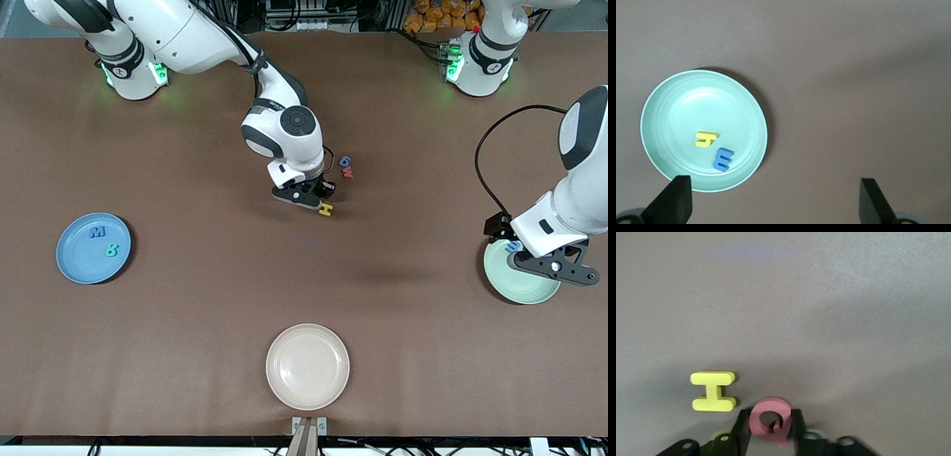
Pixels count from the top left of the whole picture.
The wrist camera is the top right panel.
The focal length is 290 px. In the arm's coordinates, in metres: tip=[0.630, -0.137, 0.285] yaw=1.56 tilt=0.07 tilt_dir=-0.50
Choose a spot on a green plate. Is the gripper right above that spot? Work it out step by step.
Green plate: at (663, 114)
Spot straight below the gripper: (794, 95)
Gap right in the image ≈ -0.210 m
Gap up in the image ≈ -0.026 m
Image right, in the arm's axes = (cos(yaw), sin(yaw)) = (cos(1.56), sin(1.56)) = (0.011, 1.000)
Image up, in the arm's axes = (-sin(yaw), cos(yaw)) = (-1.000, 0.011)
Move = gap right * image right + gap up * image up = -0.210 * (0.011, 1.000) + (-0.026) * (-1.000, 0.011) = (0.024, -0.210) m
Target = tip + move = (0.630, -0.137) + (0.024, -0.210) = (0.654, -0.347) m
Length of the move = sqrt(0.024^2 + (-0.210)^2) = 0.211 m
Lined up (within 0.02 m)? 0.211 >= 0.02, so no
